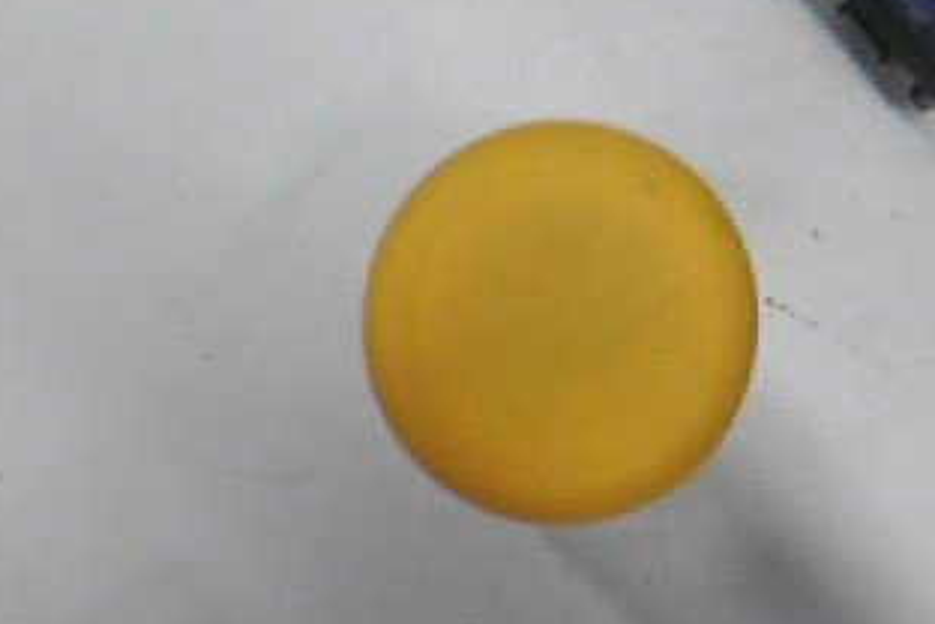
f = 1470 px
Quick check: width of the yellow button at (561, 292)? About 3.8 cm
